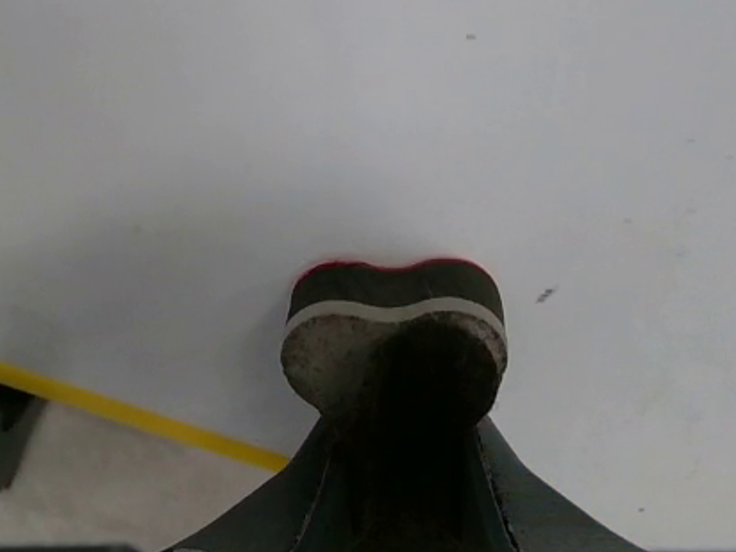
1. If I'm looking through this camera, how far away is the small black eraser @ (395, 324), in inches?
4.4 in.
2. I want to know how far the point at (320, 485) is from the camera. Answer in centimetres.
10.0 cm.
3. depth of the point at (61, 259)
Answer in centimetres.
15.0 cm.
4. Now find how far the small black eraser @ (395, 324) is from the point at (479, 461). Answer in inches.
1.0 in.
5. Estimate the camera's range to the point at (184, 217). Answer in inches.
5.5 in.
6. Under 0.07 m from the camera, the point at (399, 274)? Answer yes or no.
No.
